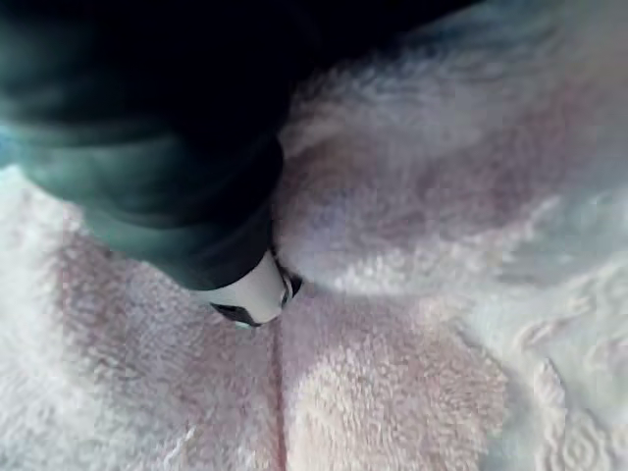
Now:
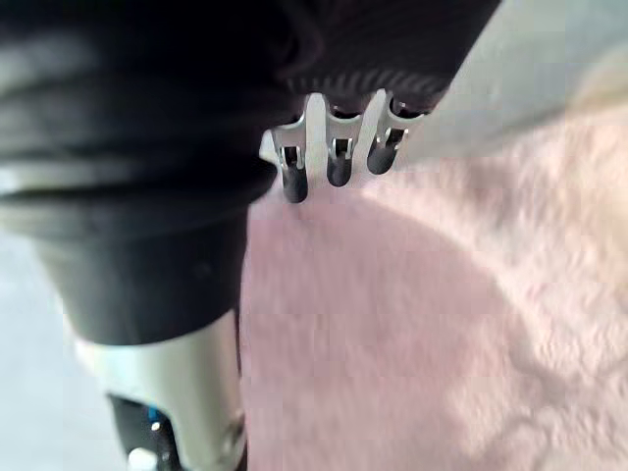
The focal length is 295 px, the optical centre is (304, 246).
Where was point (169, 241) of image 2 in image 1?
on the gripper
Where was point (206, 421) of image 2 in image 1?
moved
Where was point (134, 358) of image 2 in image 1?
moved
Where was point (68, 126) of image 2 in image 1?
moved
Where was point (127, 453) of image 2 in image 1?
on the gripper
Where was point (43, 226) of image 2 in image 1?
moved
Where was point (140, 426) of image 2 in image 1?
on the gripper
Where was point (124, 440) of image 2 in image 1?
on the gripper
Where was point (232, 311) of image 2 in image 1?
on the gripper
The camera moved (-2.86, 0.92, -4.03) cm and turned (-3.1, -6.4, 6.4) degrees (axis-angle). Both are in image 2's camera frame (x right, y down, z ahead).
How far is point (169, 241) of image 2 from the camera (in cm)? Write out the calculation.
In image 1: it moves with the camera, so can't triangulate
Depth by eye ~ 5.0 cm
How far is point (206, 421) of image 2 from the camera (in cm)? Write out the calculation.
In image 1: it moved, so can't triangulate
Depth by eye ~ 6.6 cm
